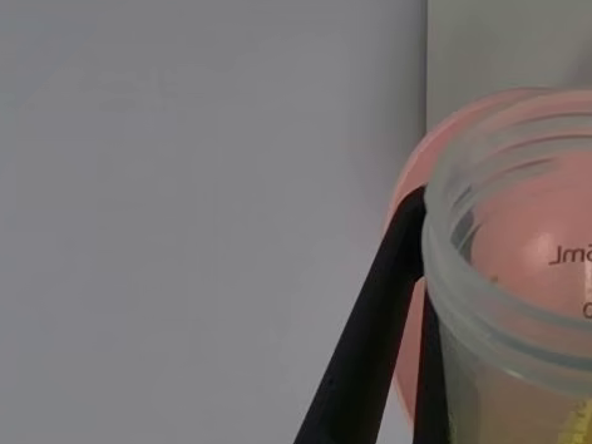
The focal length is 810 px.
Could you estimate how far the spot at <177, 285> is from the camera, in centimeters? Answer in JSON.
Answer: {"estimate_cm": 31.0}
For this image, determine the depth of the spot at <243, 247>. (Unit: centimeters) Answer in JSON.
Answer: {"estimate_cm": 32.2}
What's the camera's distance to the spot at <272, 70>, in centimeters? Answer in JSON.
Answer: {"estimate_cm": 31.2}
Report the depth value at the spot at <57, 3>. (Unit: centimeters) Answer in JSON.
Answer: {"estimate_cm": 26.8}
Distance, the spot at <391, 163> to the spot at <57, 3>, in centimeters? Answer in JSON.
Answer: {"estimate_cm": 14.6}
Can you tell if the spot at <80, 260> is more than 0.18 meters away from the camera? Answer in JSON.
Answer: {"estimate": true}
